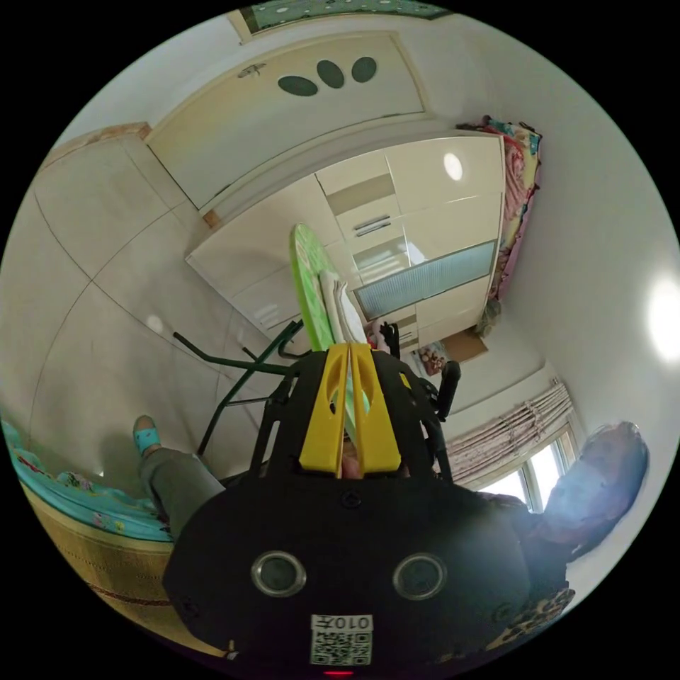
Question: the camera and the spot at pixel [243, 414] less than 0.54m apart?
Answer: nope

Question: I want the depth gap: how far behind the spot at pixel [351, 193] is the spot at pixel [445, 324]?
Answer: by 1.53m

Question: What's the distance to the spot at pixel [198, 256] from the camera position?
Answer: Approximately 1.05m.

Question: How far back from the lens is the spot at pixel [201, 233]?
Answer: About 1.31m from the camera.

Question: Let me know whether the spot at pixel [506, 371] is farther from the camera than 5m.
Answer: nope

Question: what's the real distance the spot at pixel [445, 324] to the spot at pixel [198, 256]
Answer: roughly 2.84m

